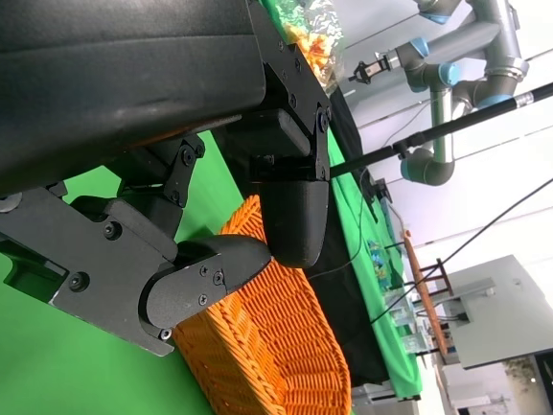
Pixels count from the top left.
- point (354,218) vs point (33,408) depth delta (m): 0.76
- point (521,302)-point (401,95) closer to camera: point (521,302)
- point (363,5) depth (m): 1.71
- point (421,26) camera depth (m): 1.71
